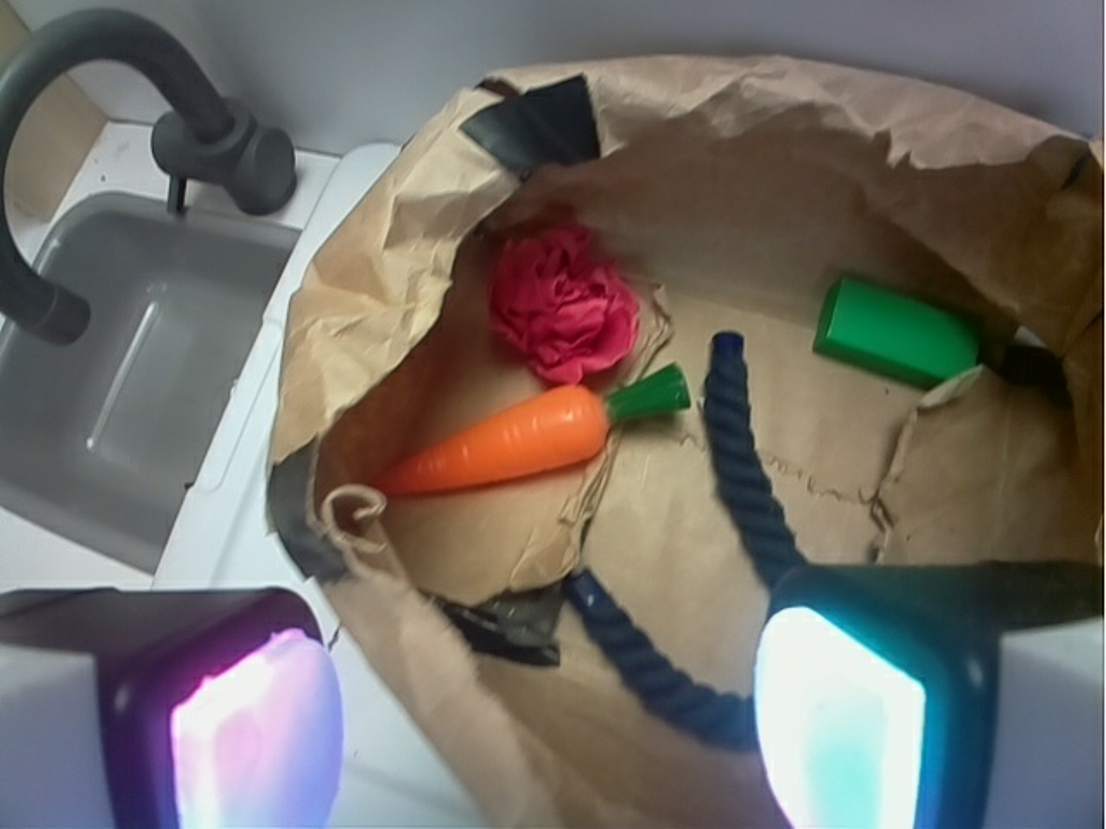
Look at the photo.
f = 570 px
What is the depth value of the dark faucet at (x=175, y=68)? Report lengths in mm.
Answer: About 225 millimetres.
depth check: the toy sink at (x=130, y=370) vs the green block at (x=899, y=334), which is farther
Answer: The toy sink.
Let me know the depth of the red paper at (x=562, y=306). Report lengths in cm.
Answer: About 20.2 centimetres.
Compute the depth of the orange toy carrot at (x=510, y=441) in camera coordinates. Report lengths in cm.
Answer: About 21.0 centimetres.
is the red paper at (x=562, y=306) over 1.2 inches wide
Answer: Yes.
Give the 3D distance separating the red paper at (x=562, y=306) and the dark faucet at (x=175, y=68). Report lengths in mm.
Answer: About 197 millimetres.
